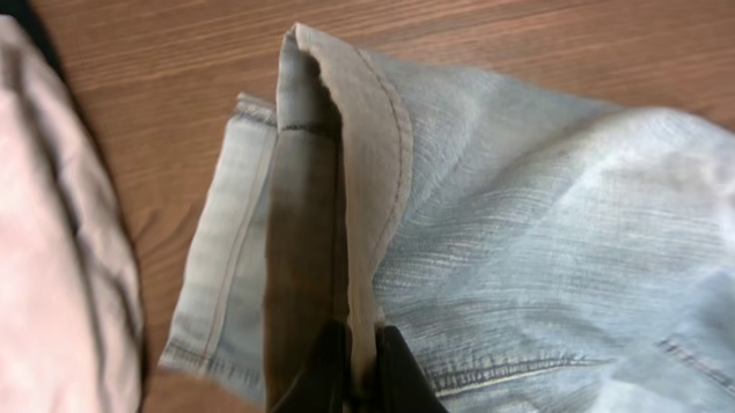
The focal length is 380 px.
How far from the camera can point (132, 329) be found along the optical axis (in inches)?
10.29

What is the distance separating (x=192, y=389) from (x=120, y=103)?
0.21 m

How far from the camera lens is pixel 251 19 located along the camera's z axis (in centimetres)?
25.6

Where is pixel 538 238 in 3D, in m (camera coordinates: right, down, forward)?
(0.113, 0.021, 0.247)

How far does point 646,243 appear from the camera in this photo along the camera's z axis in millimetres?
246

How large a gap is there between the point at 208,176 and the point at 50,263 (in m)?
0.10

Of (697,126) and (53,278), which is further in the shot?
(697,126)

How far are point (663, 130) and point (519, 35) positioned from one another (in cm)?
11.5

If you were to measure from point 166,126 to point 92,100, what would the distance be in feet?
0.18

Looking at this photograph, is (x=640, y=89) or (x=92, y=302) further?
(x=640, y=89)

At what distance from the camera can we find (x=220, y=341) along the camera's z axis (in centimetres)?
27.7

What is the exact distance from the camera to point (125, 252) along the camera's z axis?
25.7 centimetres

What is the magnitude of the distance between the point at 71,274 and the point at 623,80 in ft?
1.26

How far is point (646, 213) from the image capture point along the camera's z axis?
24.7cm

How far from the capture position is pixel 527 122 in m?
0.26

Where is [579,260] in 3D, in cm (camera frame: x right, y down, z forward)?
(14.1, 3.6, 24.8)

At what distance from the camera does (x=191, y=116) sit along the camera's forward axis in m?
0.26

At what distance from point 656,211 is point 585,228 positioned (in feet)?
0.16

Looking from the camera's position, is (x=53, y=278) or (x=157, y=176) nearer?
(x=53, y=278)

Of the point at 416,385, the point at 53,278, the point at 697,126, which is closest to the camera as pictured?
the point at 416,385

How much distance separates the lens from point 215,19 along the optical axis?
25.6 cm

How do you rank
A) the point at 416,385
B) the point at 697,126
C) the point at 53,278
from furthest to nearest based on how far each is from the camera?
1. the point at 697,126
2. the point at 53,278
3. the point at 416,385

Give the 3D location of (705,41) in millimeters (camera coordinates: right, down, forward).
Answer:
(234, -115, 258)
